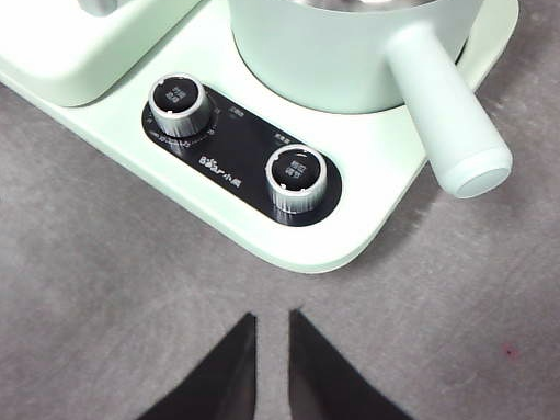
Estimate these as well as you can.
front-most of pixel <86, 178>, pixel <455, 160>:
Pixel <455, 160>
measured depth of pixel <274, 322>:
12.1 in
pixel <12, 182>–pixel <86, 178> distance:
2.1 in
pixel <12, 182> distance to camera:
14.0 in
